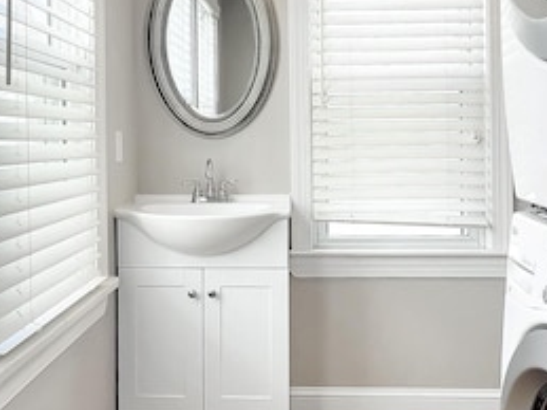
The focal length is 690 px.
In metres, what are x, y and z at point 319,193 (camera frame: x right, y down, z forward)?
(0.19, -0.05, 2.83)

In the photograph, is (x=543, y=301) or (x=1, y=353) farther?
(x=1, y=353)

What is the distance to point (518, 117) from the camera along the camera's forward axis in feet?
3.55

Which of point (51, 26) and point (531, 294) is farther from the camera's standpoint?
point (51, 26)

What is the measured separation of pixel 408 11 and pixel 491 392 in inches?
61.5

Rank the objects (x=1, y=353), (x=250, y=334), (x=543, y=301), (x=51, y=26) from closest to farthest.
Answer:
(x=543, y=301), (x=1, y=353), (x=51, y=26), (x=250, y=334)

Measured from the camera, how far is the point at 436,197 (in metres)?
2.82

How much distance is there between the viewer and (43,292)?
1737mm

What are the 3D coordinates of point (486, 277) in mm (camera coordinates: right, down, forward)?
(850, 284, 2831)

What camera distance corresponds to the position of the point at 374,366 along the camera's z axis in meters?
2.87

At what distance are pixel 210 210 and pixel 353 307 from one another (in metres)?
0.72

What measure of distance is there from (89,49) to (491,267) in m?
1.77

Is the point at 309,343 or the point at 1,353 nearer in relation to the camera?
the point at 1,353

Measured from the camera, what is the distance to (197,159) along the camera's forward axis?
2.81 metres

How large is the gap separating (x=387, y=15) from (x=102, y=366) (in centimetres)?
173

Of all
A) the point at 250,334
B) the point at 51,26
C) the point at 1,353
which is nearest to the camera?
the point at 1,353

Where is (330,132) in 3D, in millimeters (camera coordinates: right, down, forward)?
(229, -304, 2806)

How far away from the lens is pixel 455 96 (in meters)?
2.79

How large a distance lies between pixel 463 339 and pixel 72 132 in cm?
179

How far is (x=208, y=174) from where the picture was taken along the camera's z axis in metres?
2.80

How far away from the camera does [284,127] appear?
2.81m

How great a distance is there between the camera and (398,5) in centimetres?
276

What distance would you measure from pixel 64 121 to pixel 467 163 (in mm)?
1648
